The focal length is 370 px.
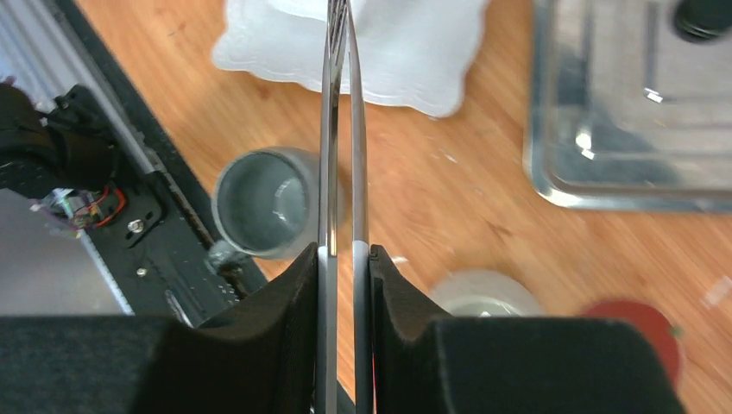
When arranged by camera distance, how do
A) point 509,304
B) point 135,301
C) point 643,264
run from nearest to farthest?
point 509,304
point 643,264
point 135,301

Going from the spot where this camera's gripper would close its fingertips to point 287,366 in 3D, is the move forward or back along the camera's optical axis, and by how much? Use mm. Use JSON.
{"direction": "back", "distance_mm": 84}

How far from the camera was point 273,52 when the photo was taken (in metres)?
0.35

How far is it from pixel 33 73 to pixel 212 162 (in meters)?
0.29

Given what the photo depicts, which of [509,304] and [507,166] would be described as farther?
[507,166]

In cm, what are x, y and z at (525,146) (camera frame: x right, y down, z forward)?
(13.6, -4.9, 30.9)

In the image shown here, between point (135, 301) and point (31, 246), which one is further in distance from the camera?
point (31, 246)

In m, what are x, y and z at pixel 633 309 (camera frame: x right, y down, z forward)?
(0.211, 0.082, 0.287)

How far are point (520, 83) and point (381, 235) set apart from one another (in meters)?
0.18

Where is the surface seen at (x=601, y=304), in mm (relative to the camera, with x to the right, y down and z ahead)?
(190, 80, 293)

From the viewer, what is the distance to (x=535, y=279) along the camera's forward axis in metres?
0.31

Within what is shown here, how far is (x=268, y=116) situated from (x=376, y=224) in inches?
6.12

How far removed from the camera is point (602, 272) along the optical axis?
0.963 feet

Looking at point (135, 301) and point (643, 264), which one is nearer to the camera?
point (643, 264)

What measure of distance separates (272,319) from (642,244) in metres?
0.32

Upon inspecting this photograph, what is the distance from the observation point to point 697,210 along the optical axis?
0.893 feet

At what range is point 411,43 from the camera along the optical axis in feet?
1.09

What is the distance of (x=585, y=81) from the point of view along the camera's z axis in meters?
0.30

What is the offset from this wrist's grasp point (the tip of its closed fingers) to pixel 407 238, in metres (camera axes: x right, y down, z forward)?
(0.047, 0.011, 0.186)

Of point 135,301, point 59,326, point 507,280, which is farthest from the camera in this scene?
point 135,301

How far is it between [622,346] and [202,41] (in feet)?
1.49

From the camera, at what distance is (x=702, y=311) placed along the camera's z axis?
0.28 metres

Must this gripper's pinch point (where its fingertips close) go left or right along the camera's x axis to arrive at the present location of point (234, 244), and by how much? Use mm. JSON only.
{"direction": "left", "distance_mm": 92}

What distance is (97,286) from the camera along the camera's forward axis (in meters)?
0.42

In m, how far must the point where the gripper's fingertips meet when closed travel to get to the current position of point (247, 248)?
0.15

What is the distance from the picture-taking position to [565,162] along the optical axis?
301 mm
